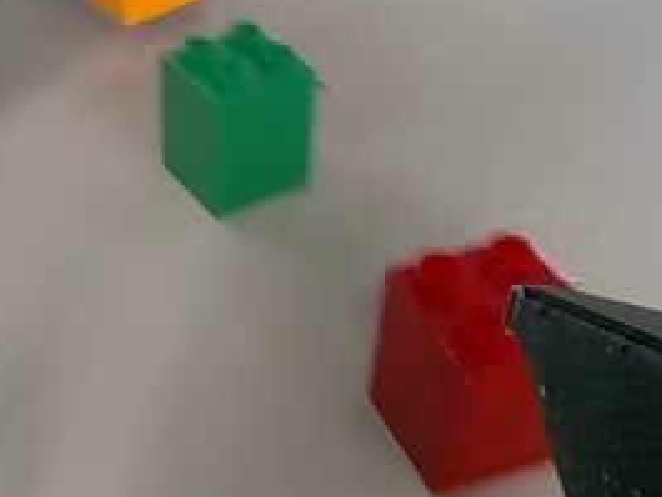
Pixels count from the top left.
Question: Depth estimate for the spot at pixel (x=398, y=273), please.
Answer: around 7.9 in

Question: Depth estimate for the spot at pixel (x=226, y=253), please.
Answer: around 10.7 in

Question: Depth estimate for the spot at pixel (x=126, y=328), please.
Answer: around 9.6 in

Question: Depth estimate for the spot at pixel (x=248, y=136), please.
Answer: around 10.5 in

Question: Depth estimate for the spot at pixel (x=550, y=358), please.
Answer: around 4.1 in

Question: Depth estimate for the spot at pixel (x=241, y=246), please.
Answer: around 10.8 in

